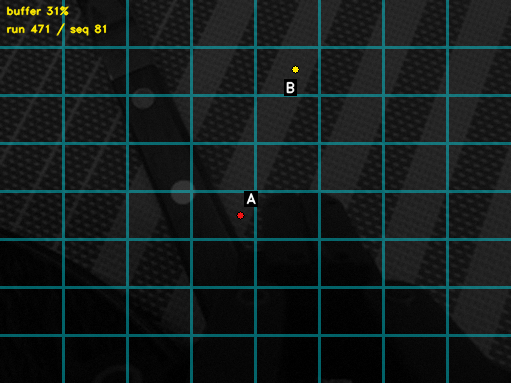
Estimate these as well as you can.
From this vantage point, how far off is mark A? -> 4.5 in
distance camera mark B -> 4.8 in
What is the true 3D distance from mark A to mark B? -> 1.7 in
